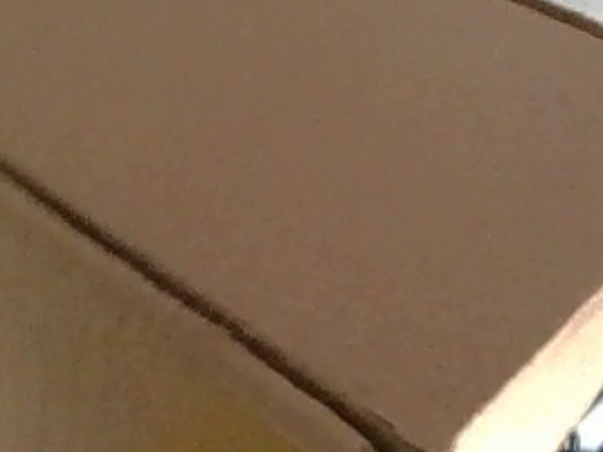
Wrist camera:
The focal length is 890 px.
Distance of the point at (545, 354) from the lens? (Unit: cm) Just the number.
8.8
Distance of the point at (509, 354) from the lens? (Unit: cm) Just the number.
8.5
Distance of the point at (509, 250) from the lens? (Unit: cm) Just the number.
10.1
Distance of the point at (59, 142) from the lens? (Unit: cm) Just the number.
9.6
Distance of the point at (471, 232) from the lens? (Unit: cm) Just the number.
10.2
